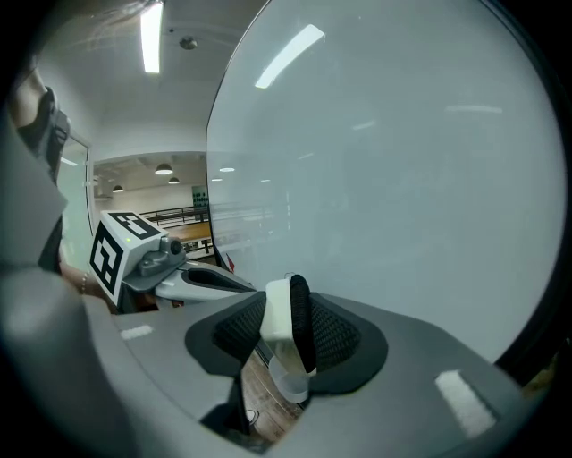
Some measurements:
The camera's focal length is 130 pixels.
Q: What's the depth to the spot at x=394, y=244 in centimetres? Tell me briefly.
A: 7.8 cm, roughly.
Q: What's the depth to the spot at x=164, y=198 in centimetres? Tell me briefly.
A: 360.7 cm, roughly.
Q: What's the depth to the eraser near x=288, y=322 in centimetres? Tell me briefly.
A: 8.8 cm, roughly.
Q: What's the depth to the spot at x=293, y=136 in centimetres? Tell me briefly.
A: 14.1 cm, roughly.
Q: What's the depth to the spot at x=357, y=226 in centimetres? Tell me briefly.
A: 10.0 cm, roughly.
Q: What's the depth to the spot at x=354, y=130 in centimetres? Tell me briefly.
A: 8.5 cm, roughly.
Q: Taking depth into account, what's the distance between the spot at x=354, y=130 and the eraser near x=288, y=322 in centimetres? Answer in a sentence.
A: I get 15.4 cm.
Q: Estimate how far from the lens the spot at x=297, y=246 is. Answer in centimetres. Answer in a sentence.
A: The depth is 16.7 cm.
